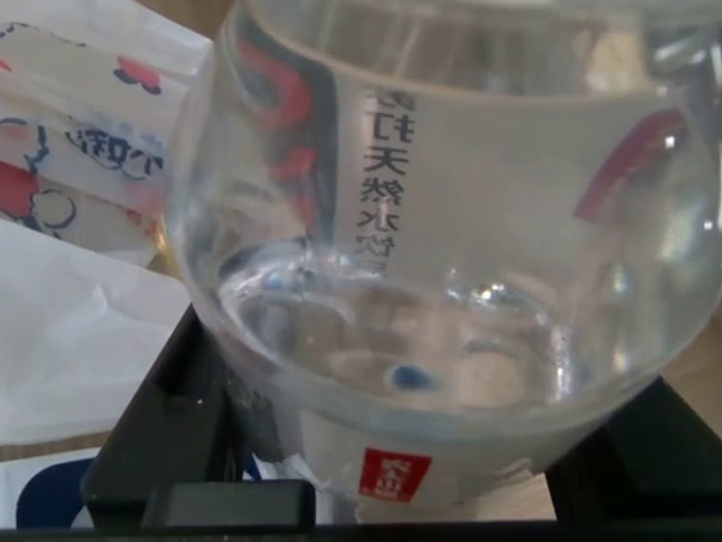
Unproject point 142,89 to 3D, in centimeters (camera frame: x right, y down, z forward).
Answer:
(-12.8, -10.7, 27.9)

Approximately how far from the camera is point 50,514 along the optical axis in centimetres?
12.7

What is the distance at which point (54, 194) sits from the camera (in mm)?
240

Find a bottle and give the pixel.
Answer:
(458, 258)

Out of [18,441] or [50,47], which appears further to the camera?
[50,47]

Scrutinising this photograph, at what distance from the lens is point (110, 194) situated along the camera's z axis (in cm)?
26.9

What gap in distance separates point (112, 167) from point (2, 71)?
67 mm

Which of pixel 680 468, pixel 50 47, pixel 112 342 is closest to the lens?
pixel 680 468

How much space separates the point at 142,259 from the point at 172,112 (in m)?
0.099

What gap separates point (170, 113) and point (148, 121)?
16 mm

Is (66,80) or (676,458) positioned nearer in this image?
(676,458)

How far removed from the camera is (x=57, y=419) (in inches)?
5.18

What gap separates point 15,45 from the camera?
225 mm

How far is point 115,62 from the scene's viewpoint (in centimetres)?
26.4

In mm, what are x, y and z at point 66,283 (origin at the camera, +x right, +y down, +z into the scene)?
(-86, 4, 138)

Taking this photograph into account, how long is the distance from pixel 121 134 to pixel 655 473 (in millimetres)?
291

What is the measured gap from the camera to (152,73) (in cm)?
28.4

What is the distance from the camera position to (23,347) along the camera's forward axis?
131 mm
